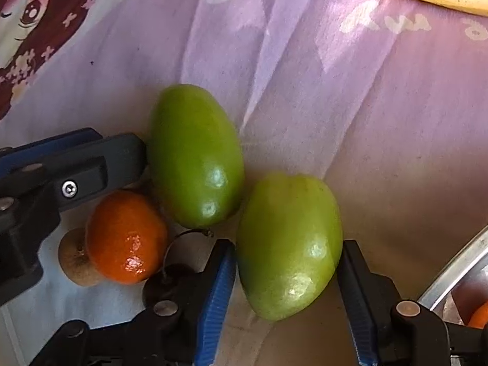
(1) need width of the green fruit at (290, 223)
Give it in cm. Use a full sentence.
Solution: The green fruit at (290, 223) is approximately 3.5 centimetres in width.
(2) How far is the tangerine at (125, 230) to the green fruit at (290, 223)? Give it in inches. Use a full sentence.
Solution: The vector from the tangerine at (125, 230) to the green fruit at (290, 223) has a length of 2.4 inches.
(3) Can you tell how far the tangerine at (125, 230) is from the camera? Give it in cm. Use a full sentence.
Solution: Relative to the camera, the tangerine at (125, 230) sits at a depth of 10.6 centimetres.
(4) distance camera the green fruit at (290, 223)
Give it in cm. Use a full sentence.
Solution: The green fruit at (290, 223) sits 9.7 centimetres from the camera.
